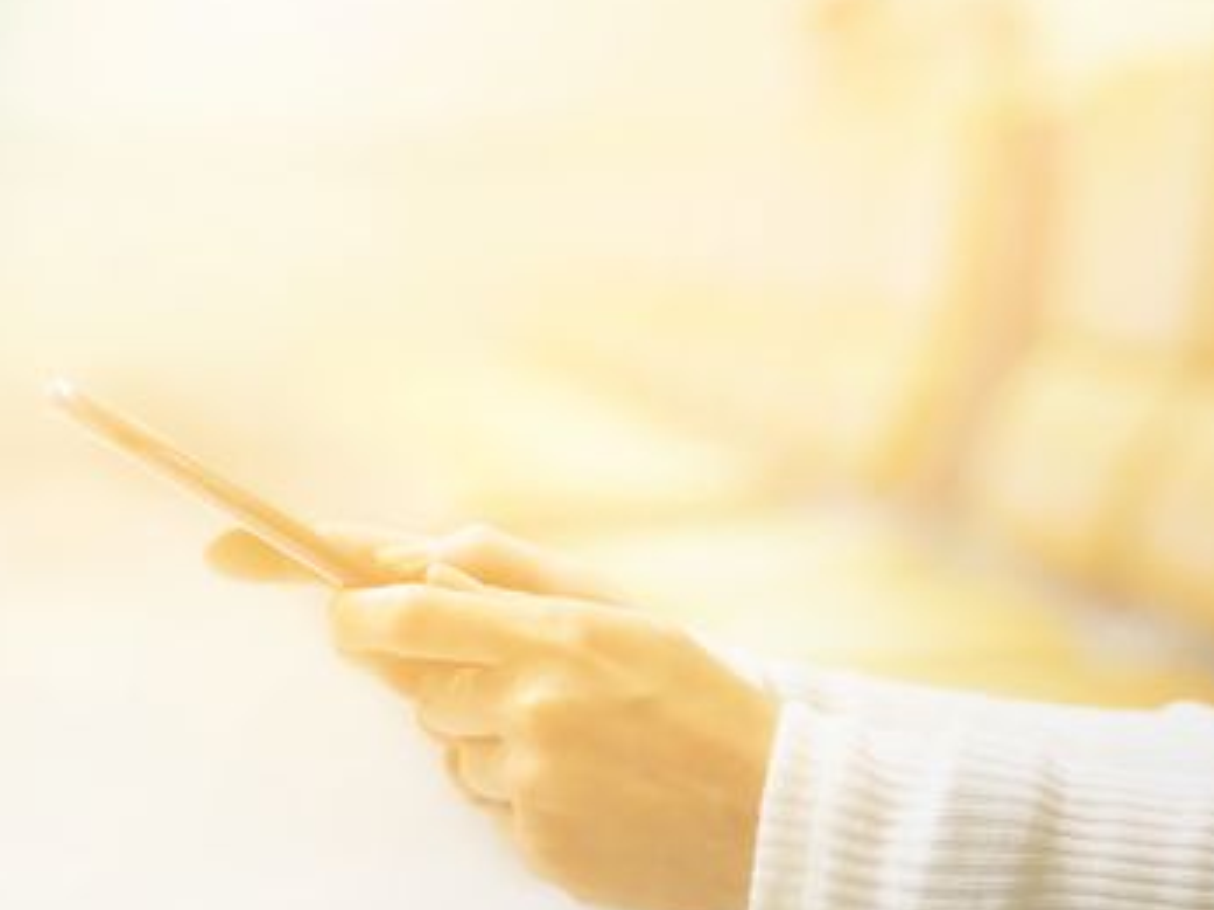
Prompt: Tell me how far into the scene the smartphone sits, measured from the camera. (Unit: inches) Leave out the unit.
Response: 22.4

